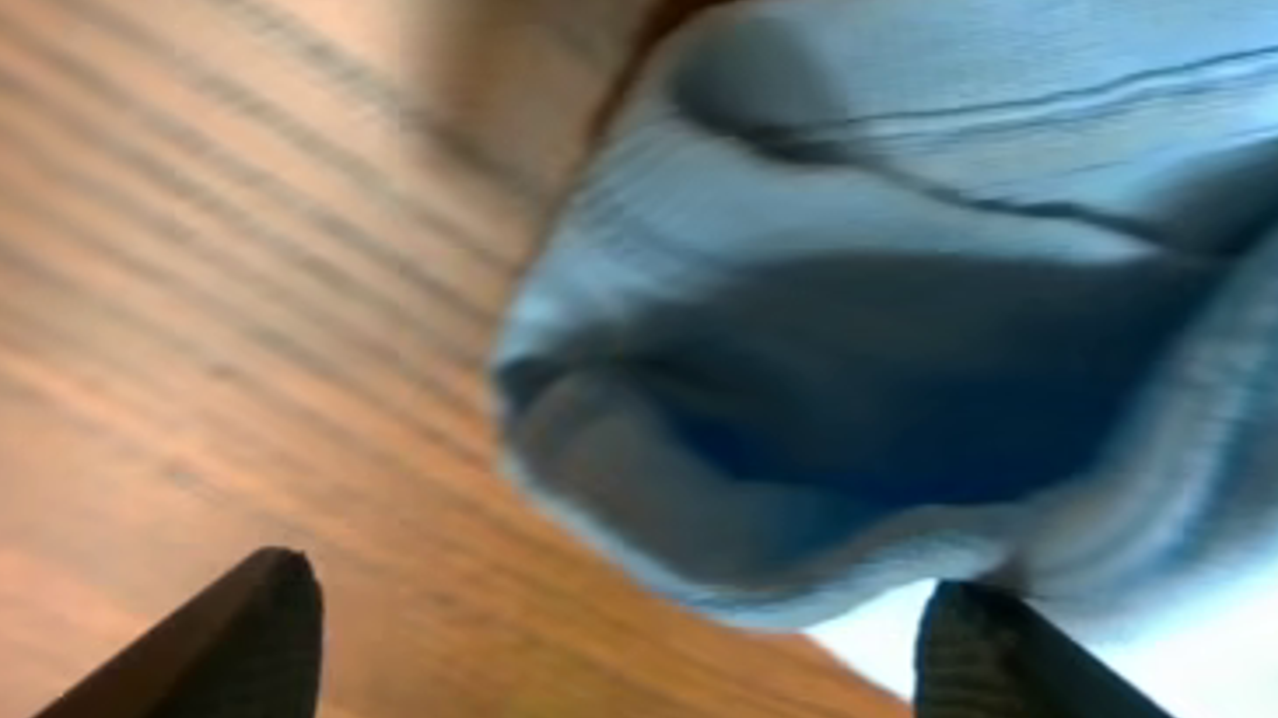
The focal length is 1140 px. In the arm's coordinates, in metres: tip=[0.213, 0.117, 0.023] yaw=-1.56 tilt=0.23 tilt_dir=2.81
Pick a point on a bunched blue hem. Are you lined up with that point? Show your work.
Bunched blue hem: pixel (905, 348)
Where the gripper would land: (640, 379)
Gap right in the image ≈ 0.026 m
Gap up in the image ≈ 0.005 m
Image right, in the arm's axes = (cos(yaw), sin(yaw)) = (cos(-1.56), sin(-1.56)) = (0.011, -1.000)
Image up, in the arm's axes = (-sin(yaw), cos(yaw)) = (1.000, 0.011)
Move = gap right * image right + gap up * image up = 0.026 * (0.011, -1.000) + 0.005 * (1.000, 0.011) = (0.005, -0.026) m
Goal = tip + move = (0.213, 0.117) + (0.005, -0.026) = (0.218, 0.091) m
Length of the move = sqrt(0.005^2 + (-0.026)^2) = 0.026 m
Lined up (within 0.02 m)? 0.026 >= 0.02, so no
